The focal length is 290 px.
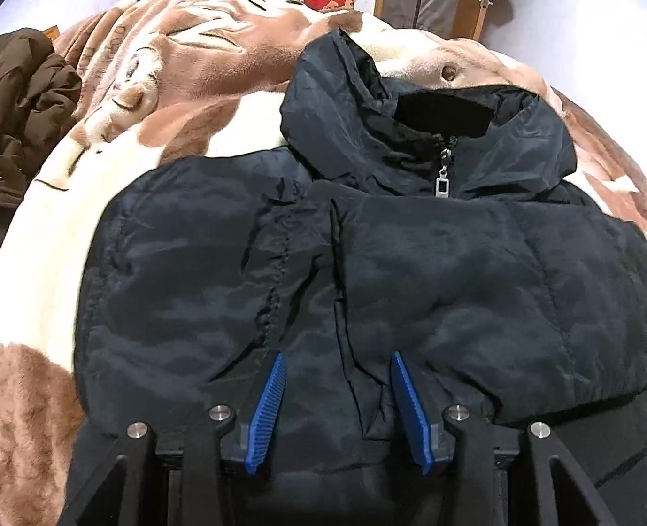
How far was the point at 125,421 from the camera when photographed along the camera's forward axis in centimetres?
9.2

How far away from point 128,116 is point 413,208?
15.93 inches

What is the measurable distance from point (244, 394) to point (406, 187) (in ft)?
0.570

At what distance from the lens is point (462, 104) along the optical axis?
0.620ft

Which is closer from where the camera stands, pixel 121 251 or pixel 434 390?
pixel 434 390

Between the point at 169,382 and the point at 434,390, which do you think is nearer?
the point at 434,390

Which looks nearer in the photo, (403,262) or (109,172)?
(403,262)

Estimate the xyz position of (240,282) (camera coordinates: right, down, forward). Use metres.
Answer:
(-0.038, 0.008, 0.129)

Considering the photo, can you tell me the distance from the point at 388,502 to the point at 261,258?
0.394 feet

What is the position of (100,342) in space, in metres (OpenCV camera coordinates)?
(-0.115, 0.038, 0.111)

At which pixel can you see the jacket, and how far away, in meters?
[434,265], 0.121 meters

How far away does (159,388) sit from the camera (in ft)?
0.334

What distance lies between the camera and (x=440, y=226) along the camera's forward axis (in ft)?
0.440

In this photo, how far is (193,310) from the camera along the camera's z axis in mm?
121

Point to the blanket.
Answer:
(34, 359)

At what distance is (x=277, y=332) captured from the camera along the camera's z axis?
11.8cm

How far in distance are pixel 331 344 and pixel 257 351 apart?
0.101 feet

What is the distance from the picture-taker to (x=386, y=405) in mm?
100

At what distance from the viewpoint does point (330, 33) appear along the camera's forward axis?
249mm
